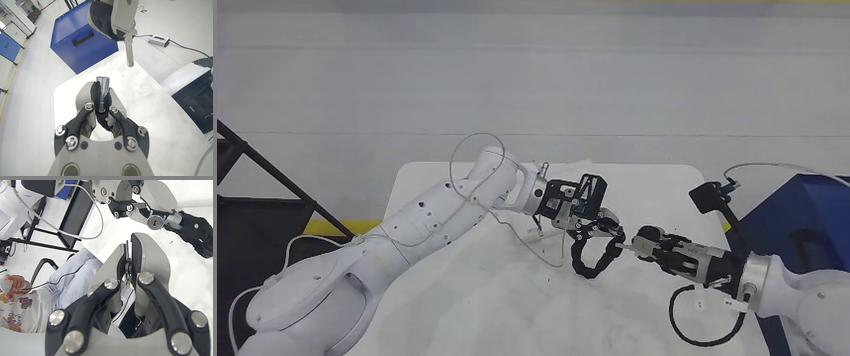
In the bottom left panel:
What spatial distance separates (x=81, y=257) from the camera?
0.922 m

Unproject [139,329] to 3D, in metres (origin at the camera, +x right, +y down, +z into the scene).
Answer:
(0.190, 0.360, 0.873)

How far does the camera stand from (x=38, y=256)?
104.37 inches

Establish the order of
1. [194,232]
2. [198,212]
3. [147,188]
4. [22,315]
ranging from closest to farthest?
[147,188]
[194,232]
[198,212]
[22,315]

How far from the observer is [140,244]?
4.00 inches

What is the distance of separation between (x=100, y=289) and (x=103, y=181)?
0.168 metres

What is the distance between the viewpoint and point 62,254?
210.4 cm

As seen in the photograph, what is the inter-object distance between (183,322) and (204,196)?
0.408 meters

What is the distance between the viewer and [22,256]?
3.240 m

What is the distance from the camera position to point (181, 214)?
0.164 m

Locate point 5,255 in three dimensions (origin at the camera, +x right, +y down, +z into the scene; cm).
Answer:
(-246.4, -31.8, 388.1)

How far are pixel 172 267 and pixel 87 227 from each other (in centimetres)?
50.3

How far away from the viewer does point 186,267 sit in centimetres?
39.2

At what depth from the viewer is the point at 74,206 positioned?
1.306m

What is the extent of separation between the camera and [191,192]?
13.68 inches

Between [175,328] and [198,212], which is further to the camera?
[198,212]

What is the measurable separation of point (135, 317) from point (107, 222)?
0.586 metres

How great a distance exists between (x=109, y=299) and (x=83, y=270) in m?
0.803

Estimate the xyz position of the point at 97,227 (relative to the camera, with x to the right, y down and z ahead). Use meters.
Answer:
(-0.051, -0.196, 0.700)

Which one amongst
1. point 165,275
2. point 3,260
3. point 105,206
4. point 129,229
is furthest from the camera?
point 3,260

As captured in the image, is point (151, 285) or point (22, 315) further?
point (22, 315)

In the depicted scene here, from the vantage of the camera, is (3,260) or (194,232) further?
(3,260)

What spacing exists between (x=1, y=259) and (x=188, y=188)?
440.9cm
